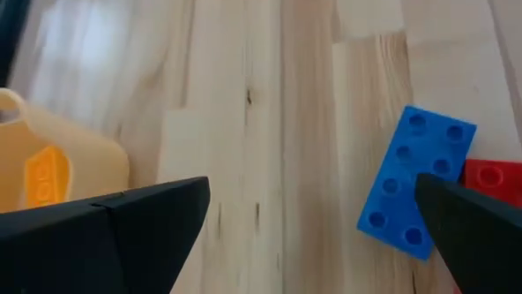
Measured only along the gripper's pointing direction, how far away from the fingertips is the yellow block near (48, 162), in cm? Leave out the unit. 9.3
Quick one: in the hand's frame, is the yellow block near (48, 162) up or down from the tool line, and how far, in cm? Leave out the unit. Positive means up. -3.4
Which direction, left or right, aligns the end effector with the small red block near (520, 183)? right
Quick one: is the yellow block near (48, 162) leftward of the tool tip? Yes
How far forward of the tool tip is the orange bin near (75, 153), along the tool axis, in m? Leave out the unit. 0.054
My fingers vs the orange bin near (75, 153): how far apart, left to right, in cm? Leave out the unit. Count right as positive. -13.2
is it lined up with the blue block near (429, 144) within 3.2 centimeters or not No
